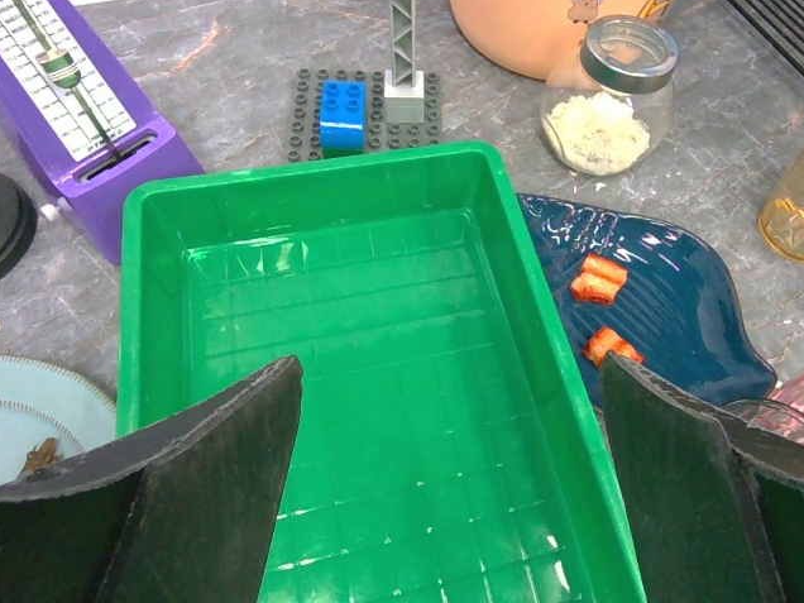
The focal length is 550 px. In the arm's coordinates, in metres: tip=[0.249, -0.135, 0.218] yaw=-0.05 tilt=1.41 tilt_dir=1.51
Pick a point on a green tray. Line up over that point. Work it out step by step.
Green tray: at (350, 262)
Spot straight below the gripper: (428, 506)
Offset right in the picture ≈ -0.061 m
Offset up in the picture ≈ 0.167 m
Picture right, in the arm's axes = (cos(yaw), sin(yaw)) = (cos(-0.05), sin(-0.05)) = (0.999, -0.050)
Picture up, in the arm's axes = (-sin(yaw), cos(yaw)) = (0.050, 0.999)
Move = offset right × picture right + offset up × picture up = -0.061 × (0.999, -0.050) + 0.167 × (0.050, 0.999) = (-0.053, 0.170) m
New position = tip + move = (0.249, -0.135) + (-0.053, 0.170) = (0.196, 0.035) m
Distance to move = √((-0.053)² + 0.170²) = 0.178 m
Lined up before moving (within 0.02 m)? 0.178 ≥ 0.02, so no
